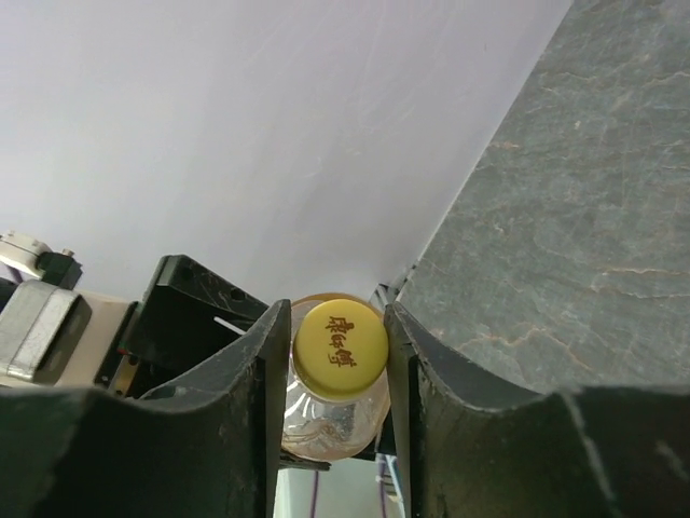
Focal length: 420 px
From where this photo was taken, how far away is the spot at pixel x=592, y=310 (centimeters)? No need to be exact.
39cm
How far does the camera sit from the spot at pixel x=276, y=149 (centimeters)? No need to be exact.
66cm
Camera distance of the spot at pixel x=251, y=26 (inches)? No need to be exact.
23in
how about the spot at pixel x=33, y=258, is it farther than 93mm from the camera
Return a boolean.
True
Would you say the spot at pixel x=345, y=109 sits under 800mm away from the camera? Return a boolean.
True
